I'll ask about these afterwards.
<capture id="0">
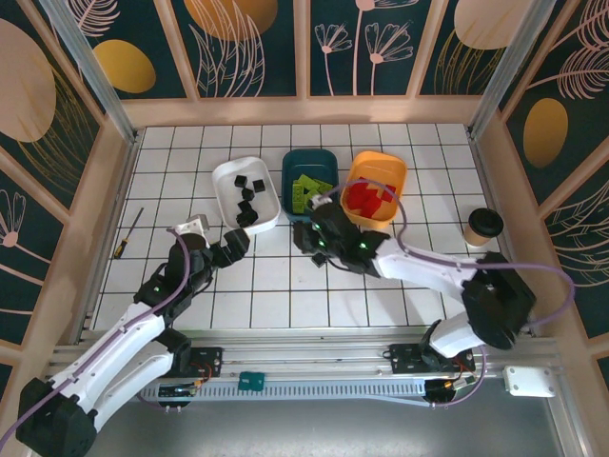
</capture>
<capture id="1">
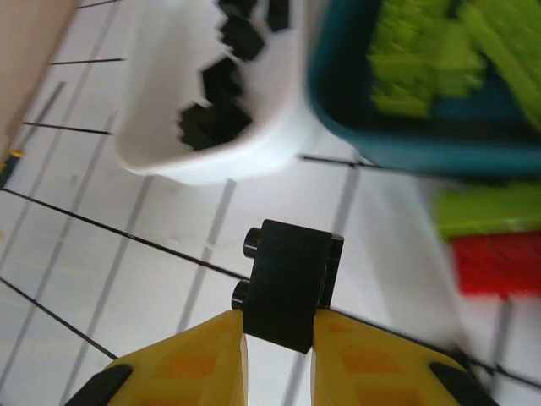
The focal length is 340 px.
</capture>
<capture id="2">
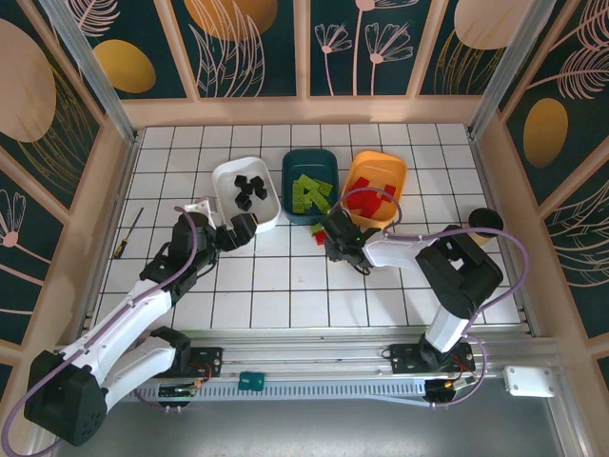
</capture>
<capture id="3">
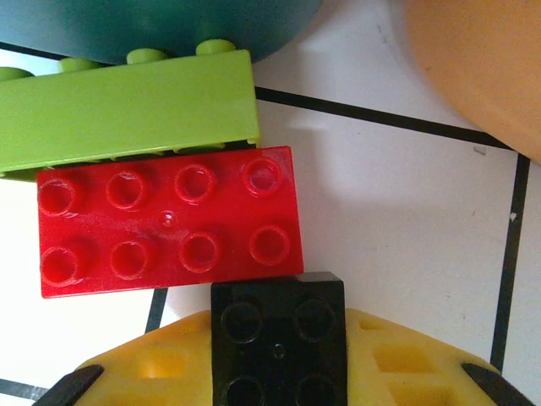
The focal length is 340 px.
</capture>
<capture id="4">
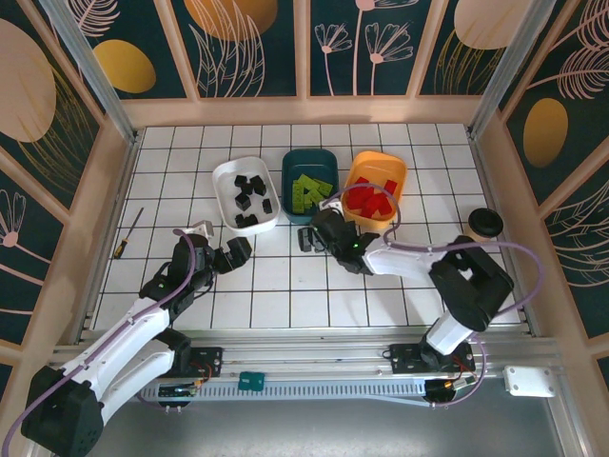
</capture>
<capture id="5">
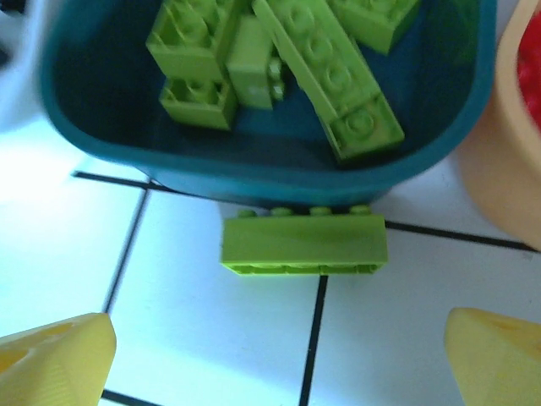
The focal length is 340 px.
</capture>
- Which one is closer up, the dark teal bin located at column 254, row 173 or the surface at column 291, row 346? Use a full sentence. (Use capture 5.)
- Between the dark teal bin located at column 254, row 173 and the surface at column 291, row 346, the one closer to the camera is the dark teal bin located at column 254, row 173.
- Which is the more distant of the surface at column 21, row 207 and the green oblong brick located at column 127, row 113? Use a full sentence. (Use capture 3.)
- Of the surface at column 21, row 207 and the green oblong brick located at column 127, row 113, the one sitting further away is the surface at column 21, row 207.
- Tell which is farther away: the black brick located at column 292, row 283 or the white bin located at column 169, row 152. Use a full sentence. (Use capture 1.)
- Of the black brick located at column 292, row 283 and the white bin located at column 169, row 152, the more remote from the camera is the white bin.
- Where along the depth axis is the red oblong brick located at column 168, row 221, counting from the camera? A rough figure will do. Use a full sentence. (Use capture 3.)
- The red oblong brick located at column 168, row 221 is at a depth of 79 mm.
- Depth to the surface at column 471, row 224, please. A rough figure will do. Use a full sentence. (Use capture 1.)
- Along the camera's viewing axis, the surface at column 471, row 224 is 164 mm out.
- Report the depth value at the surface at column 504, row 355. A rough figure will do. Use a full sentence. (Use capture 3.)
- The z-distance from the camera to the surface at column 504, row 355 is 96 mm.
